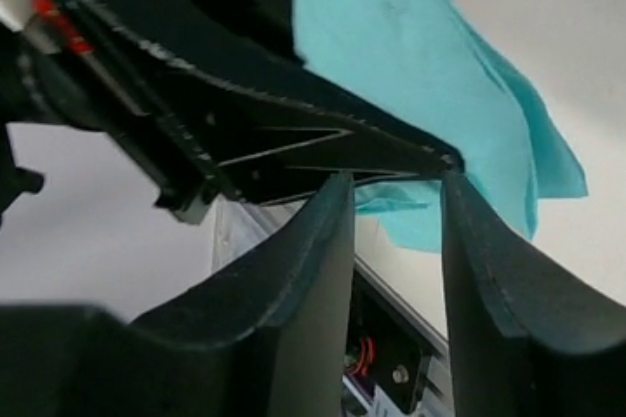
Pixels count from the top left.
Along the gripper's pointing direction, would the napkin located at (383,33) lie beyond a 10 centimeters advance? no
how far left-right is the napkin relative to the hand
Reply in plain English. Probably 0.4 centimeters left.
